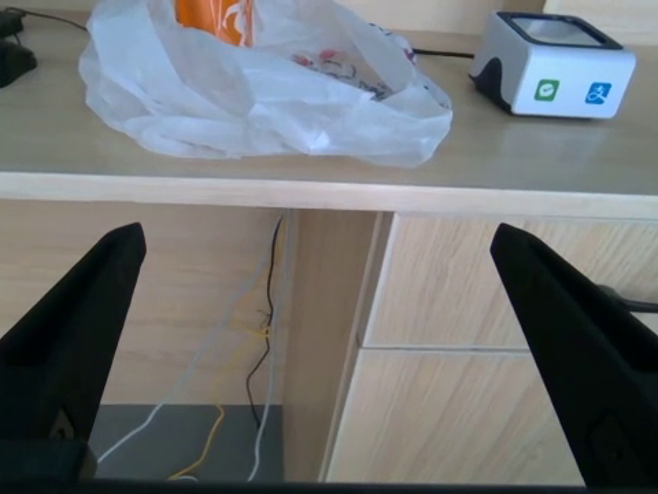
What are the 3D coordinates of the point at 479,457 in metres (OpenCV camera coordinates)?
(0.153, 0.217, 0.464)

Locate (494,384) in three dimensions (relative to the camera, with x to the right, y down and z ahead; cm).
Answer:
(14.4, 12.1, 40.0)

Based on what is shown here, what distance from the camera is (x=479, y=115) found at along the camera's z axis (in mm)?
374

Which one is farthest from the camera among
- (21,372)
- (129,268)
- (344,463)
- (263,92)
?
(344,463)

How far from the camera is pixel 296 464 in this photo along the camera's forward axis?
2.272 feet

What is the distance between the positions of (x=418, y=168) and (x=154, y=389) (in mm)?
961

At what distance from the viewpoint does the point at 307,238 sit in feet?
1.979

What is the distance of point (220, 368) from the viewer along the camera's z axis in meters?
0.995

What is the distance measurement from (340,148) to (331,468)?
0.348 meters

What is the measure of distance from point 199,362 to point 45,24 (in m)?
0.719

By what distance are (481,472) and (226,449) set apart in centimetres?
69.3

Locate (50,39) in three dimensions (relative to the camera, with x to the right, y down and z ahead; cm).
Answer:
(-30.5, -22.8, 45.4)

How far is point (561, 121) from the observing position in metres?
0.387

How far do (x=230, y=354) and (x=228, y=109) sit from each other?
0.808 m

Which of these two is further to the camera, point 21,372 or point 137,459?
point 137,459

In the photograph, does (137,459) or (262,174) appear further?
(137,459)

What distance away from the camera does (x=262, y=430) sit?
103.2cm

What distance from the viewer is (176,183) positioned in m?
0.247

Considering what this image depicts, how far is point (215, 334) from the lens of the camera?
933mm

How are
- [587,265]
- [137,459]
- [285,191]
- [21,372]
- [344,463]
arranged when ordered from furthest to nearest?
[137,459] > [344,463] > [587,265] > [285,191] > [21,372]

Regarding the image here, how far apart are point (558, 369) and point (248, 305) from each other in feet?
2.701

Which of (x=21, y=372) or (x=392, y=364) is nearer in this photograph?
(x=21, y=372)

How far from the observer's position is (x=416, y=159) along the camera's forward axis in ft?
0.875
